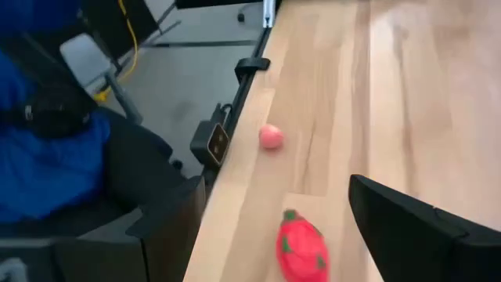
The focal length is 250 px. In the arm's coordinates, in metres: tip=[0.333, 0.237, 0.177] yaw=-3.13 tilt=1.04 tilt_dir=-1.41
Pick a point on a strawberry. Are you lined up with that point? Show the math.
Strawberry: at (302, 251)
Spot straight below the gripper: (303, 261)
Gap right in the picture ≈ 0.000 m
Gap up in the picture ≈ 0.008 m
Picture right, in the arm's axes = (cos(yaw), sin(yaw)) = (cos(-3.13), sin(-3.13)) = (-1.000, -0.012)
Picture up, in the arm's axes = (-sin(yaw), cos(yaw)) = (0.012, -1.000)
Move = gap right · picture right + gap up · picture up = 0.000 · (-1.000, -0.012) + 0.008 · (0.012, -1.000) = (0.000, -0.008) m
Target = tip + move = (0.333, 0.237) + (0.000, -0.008) = (0.333, 0.229) m
Distance to move = √(0.000² + (-0.008)²) = 0.008 m
Lined up (within 0.02 m)? 0.008 < 0.02, so yes
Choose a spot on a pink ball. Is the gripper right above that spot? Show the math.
Pink ball: at (271, 136)
Spot straight below the gripper: (303, 261)
Gap right in the picture ≈ -0.023 m
Gap up in the picture ≈ 0.154 m
Picture right, in the arm's axes = (cos(yaw), sin(yaw)) = (cos(-3.13), sin(-3.13)) = (-1.000, -0.012)
Picture up, in the arm's axes = (-sin(yaw), cos(yaw)) = (0.012, -1.000)
Move = gap right · picture right + gap up · picture up = -0.023 · (-1.000, -0.012) + 0.154 · (0.012, -1.000) = (0.025, -0.154) m
Target = tip + move = (0.333, 0.237) + (0.025, -0.154) = (0.358, 0.083) m
Distance to move = √(0.025² + (-0.154)²) = 0.156 m
Lined up (within 0.02 m)? 0.156 ≥ 0.02, so no
